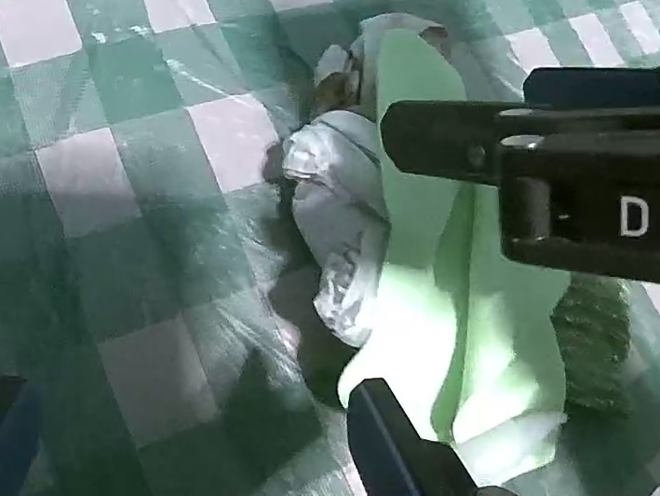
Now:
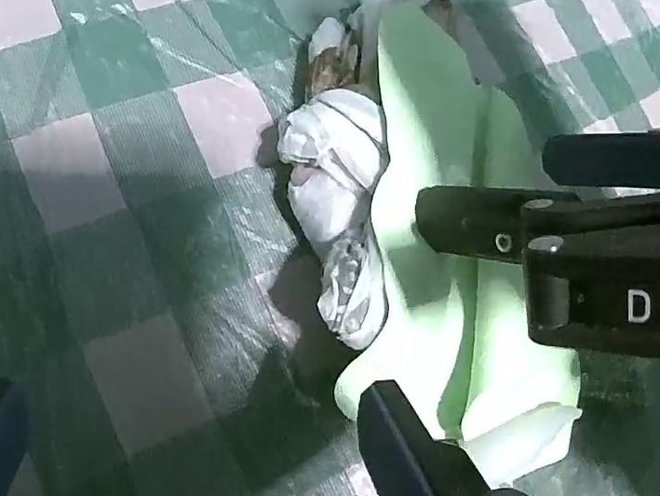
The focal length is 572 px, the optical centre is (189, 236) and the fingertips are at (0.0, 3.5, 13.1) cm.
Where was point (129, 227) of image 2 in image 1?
[143, 233]
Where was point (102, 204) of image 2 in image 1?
[118, 211]
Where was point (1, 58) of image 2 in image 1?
[25, 73]
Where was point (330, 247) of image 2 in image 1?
[328, 254]
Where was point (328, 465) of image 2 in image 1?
[325, 462]
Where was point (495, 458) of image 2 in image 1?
[484, 460]
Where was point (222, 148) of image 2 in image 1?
[232, 164]
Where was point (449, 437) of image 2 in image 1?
[440, 439]
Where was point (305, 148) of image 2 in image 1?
[307, 164]
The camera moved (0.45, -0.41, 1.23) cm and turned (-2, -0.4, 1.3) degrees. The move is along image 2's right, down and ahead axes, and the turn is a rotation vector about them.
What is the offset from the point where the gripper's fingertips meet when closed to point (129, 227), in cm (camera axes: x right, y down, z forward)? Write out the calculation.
In image 1: (143, 233)
Lens distortion: small
With the camera's turn undone = (143, 233) rotated by (2, 0.4, -1.3) degrees = (147, 214)
Parallax in x = 147 - 129 = 18 px
Pixels from centre = 147 - 189 = -42 px
Depth = (focal length * move right - pixels from centre * move ahead) / parallax = (572 * 0.45 - (-42) * 1.23) / 18 = (257.4 - (-51.66)) / 18 = 309.06 / 18 = 17.2 cm
Right of the camera = (x - centre x) * depth / focal length = (129 - 189) * 17.2 / 572 = -1.8 cm
Down from the camera = (y - centre y) * depth / focal length = (227 - 236) * 17.2 / 572 = -0.3 cm
Offset = (right, down, depth) - fingertips = (-1.8, -0.3, 17.2) - (0.0, 3.5, 13.1) = (-1.8, -3.8, 4.1) cm
Would closing now pinch that exact spot? no
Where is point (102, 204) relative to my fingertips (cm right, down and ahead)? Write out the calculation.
In image 1: (118, 211)
Lens distortion: small
With the camera's turn undone = (118, 211) rotated by (2, 0.4, -1.3) degrees = (121, 193)
Parallax in x = 121 - 102 = 19 px
Pixels from centre = 121 - 189 = -68 px
Depth = (focal length * move right - pixels from centre * move ahead) / parallax = (572 * 0.45 - (-68) * 1.23) / 19 = (257.4 - (-83.64)) / 19 = 341.04 / 19 = 17.9 cm
Right of the camera = (x - centre x) * depth / focal length = (102 - 189) * 17.9 / 572 = -2.7 cm
Down from the camera = (y - centre y) * depth / focal length = (204 - 236) * 17.9 / 572 = -1.0 cm
Offset = (right, down, depth) - fingertips = (-2.7, -1.0, 17.9) - (0.0, 3.5, 13.1) = (-2.7, -4.5, 4.8) cm
Would closing now pinch that exact spot? no
